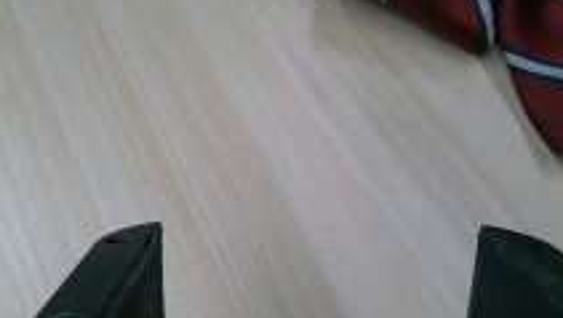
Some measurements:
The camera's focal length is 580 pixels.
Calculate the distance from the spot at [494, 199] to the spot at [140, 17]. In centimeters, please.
About 14.3 centimeters.

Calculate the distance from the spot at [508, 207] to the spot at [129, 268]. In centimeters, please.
About 14.1 centimeters.

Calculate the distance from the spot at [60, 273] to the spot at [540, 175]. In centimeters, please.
About 15.9 centimeters.

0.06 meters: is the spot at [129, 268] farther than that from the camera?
yes

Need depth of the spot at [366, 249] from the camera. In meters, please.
About 0.182 meters from the camera.

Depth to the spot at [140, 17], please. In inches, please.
8.8 inches from the camera.

